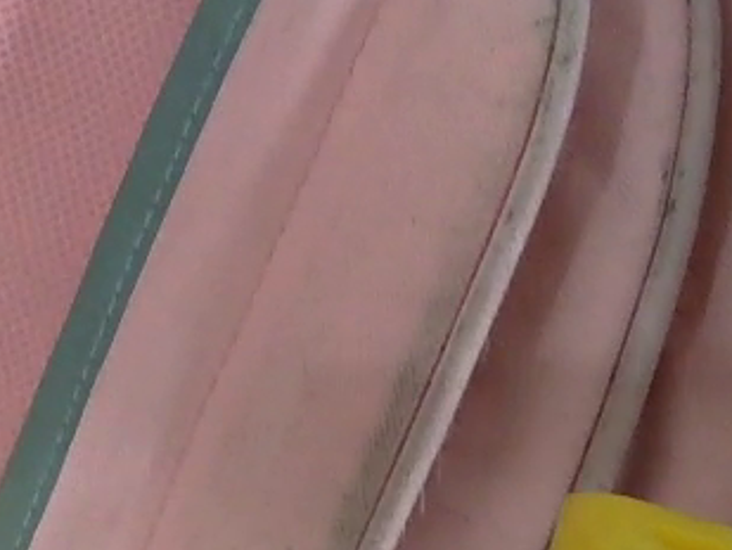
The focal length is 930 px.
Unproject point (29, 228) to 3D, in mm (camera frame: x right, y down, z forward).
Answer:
(-55, -8, 147)

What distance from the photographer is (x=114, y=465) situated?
5.26 inches

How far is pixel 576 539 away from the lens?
0.302ft

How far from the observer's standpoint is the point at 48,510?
135 mm

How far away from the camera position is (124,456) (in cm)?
13.4

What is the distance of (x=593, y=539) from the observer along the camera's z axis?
88mm

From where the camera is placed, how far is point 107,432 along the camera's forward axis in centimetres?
13.3

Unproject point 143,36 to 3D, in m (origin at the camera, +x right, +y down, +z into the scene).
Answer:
(-0.036, -0.038, 0.146)

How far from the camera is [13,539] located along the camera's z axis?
0.449 ft

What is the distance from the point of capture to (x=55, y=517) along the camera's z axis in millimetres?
135

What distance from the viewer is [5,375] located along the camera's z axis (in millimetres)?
148

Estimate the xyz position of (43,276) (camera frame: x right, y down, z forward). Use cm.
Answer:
(-5.3, 0.0, 14.8)
